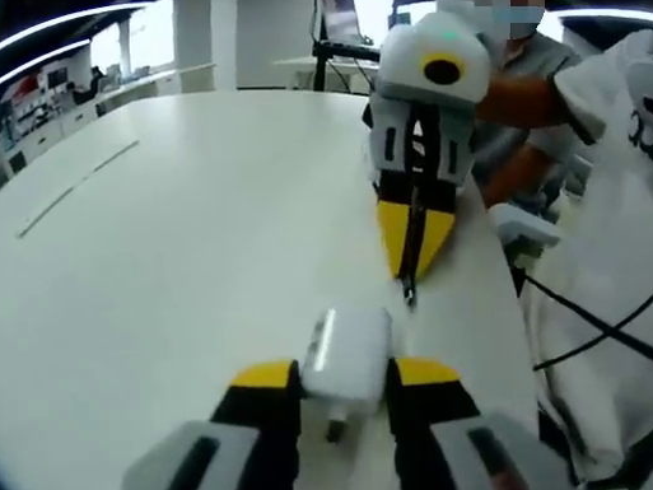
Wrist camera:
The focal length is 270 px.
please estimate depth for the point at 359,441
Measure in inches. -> Estimated at 4in.
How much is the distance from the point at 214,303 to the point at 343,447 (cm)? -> My estimate is 12cm.
